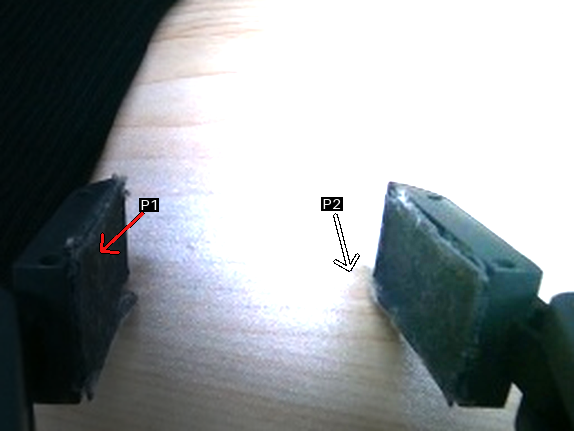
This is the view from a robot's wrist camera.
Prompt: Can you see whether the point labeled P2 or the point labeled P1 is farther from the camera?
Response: point labeled P2

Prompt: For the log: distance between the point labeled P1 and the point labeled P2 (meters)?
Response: 0.057

